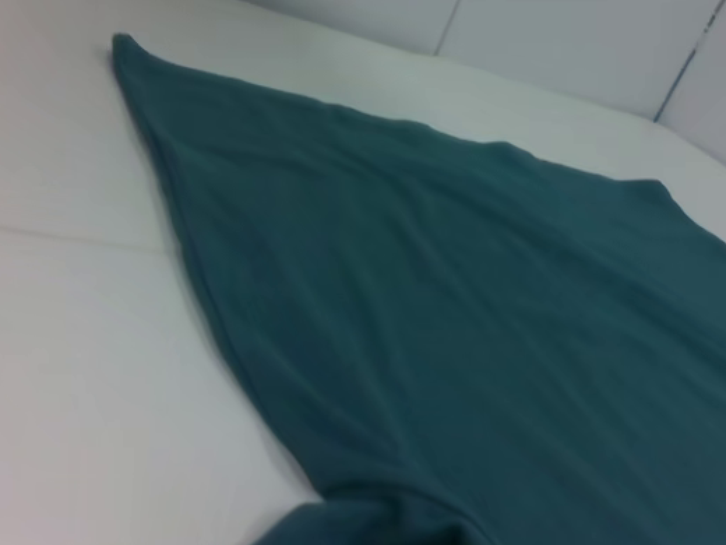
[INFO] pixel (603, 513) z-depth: 31.7 centimeters.
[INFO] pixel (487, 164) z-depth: 68.9 centimeters.
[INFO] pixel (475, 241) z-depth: 53.0 centimeters.
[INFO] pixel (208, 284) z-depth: 36.0 centimeters.
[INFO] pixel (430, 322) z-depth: 41.0 centimeters.
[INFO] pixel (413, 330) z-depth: 39.6 centimeters.
